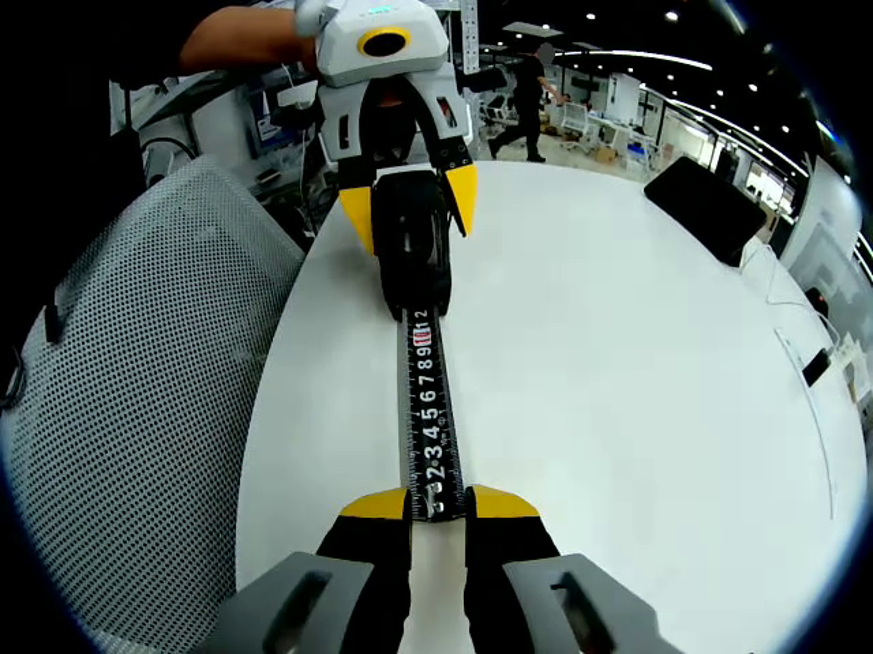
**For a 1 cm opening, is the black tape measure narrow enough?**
No.

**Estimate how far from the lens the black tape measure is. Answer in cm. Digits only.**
11.5

